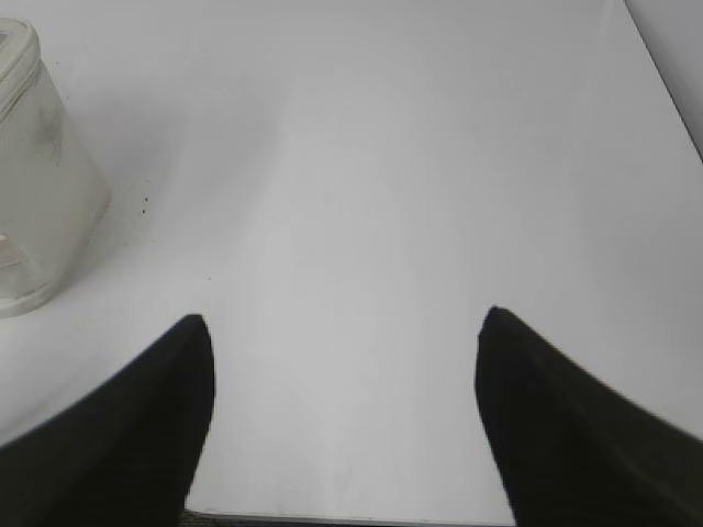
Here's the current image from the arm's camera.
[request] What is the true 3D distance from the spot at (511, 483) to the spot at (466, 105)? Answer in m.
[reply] Around 0.440 m, point to point.
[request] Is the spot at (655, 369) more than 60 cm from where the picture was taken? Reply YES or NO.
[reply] NO.
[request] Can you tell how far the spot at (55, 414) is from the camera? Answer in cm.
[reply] It's roughly 33.9 cm from the lens.
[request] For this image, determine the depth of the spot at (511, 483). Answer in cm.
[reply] Estimated at 10.4 cm.
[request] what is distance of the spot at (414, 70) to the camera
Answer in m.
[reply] Approximately 0.529 m.
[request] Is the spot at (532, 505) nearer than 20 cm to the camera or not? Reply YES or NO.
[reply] YES.
